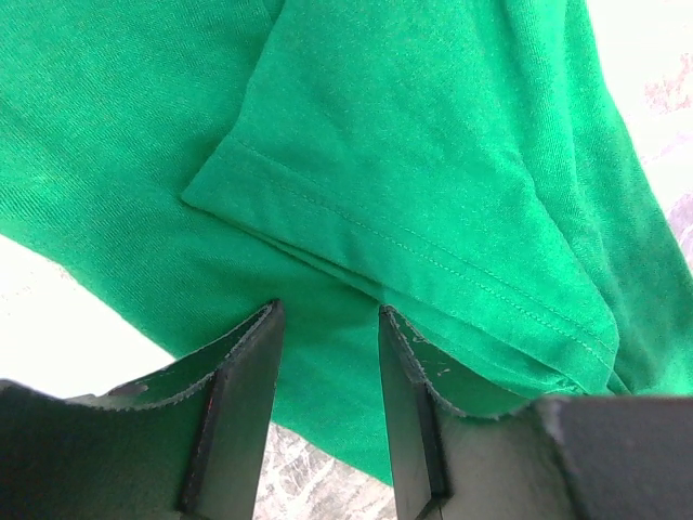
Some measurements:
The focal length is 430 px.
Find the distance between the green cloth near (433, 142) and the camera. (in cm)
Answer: 14.8 cm
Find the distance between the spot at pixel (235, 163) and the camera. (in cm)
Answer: 13.1 cm
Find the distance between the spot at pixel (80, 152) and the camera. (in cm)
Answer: 11.6 cm
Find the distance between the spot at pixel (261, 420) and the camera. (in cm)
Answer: 12.0 cm
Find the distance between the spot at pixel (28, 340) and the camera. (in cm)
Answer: 12.7 cm
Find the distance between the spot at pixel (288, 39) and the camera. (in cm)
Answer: 12.3 cm
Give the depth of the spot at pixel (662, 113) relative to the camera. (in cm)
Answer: 19.9 cm
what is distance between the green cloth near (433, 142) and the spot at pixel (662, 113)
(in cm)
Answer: 13.4 cm
